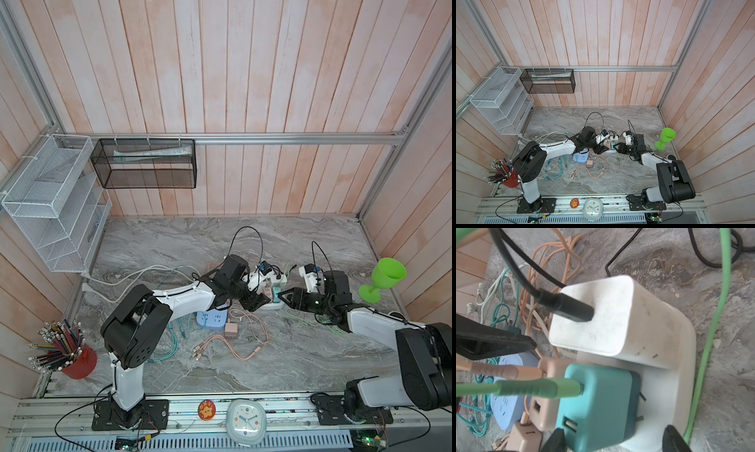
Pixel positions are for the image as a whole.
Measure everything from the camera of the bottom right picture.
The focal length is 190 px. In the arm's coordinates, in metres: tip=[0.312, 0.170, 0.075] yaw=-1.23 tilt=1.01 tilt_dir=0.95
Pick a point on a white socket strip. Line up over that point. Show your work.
White socket strip: at (668, 393)
Spot straight below the gripper: (607, 437)
Error right in the image ≈ 0.019 m
Error up in the image ≈ 0.020 m
Image right, in the arm's axes = (cos(yaw), sin(yaw)) = (cos(-1.23), sin(-1.23)) = (0.334, -0.942)
Image up, in the arm's axes = (-sin(yaw), cos(yaw)) = (0.942, 0.334)
Move = error right · image right + error up · image up = 0.019 · (0.334, -0.942) + 0.020 · (0.942, 0.334) = (0.025, -0.011) m
Goal = tip + move = (0.312, 0.170) + (0.025, -0.011) = (0.337, 0.159) m
Distance to move = √(0.025² + (-0.011)²) = 0.027 m
Lined up to begin with (within 0.02 m)? 0.027 ≥ 0.02, so no
